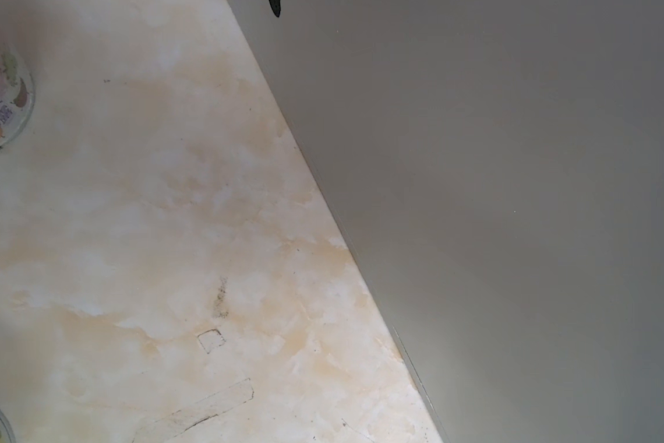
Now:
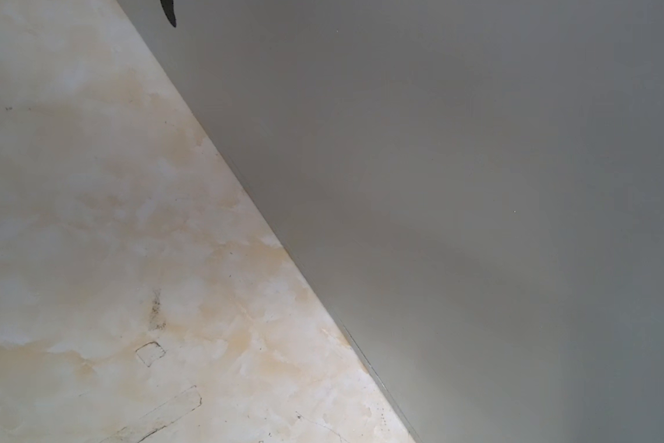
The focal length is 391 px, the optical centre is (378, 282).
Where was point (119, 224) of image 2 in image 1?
[195, 207]
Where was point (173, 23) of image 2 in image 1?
[276, 13]
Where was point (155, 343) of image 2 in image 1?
[217, 331]
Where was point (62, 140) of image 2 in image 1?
[151, 118]
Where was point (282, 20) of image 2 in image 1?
[410, 30]
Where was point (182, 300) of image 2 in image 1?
[246, 291]
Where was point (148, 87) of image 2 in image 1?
[238, 72]
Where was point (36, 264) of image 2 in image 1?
[116, 238]
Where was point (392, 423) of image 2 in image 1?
out of view
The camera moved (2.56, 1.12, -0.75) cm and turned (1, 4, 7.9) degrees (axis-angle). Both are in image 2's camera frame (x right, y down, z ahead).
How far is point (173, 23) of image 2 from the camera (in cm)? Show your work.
In image 1: (276, 13)
Lens distortion: small, but non-square pixels can throw off triangulation
Estimated depth: about 20.8 cm
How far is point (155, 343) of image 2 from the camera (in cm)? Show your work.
In image 1: (217, 331)
Lens distortion: small
Corrected for the turn = (217, 331) rotated by (-1, -4, -7.9) degrees = (193, 364)
Disparity in x = 193 - 155 = 38 px
Pixels from centre = 193 - 378 = -185 px
Depth = (focal length * move right - pixels from centre * move ahead) / disparity = (391 * 2.56 - (-185) * (-0.75)) / 38 = (1000.96 - 138.75) / 38 = 862.21 / 38 = 22.7 cm
